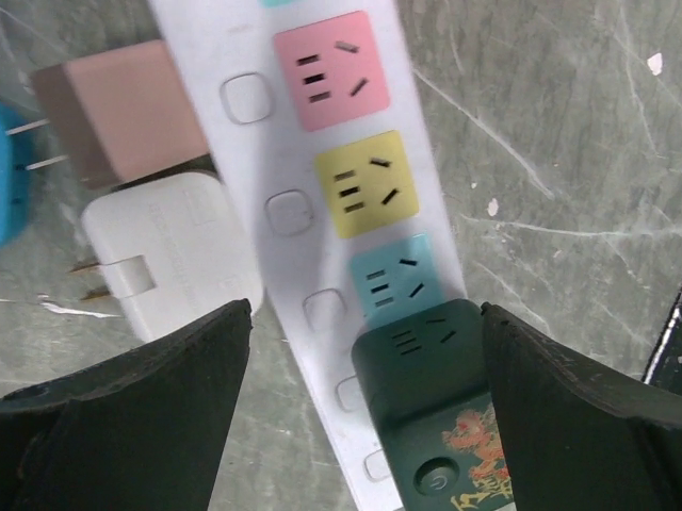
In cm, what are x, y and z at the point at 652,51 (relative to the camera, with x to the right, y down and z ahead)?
(15.1, -9.9, 20.8)

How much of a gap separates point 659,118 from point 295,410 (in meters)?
0.236

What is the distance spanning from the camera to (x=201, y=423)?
0.114 meters

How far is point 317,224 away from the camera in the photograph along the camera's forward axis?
0.580 ft

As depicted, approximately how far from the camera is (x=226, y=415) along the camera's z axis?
131 millimetres

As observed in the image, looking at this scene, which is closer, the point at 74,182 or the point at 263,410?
the point at 74,182

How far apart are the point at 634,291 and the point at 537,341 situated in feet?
0.605

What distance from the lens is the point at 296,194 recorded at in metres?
0.173

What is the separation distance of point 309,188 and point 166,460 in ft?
0.341

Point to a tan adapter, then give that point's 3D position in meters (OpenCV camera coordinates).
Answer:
(119, 112), at (-0.072, -0.047, 0.158)

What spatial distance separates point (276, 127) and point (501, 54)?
4.29 inches

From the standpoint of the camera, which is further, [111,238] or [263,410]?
[263,410]

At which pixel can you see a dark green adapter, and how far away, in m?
[434, 394], 0.145 m

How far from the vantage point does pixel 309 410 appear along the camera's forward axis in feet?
0.765

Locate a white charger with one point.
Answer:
(174, 256)

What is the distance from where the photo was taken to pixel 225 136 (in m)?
0.164

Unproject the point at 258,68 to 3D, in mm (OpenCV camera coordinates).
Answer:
(-28, -64, 159)

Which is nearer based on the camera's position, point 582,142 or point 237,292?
point 237,292

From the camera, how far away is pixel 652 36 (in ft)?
0.676

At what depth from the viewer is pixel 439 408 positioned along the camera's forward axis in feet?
0.465
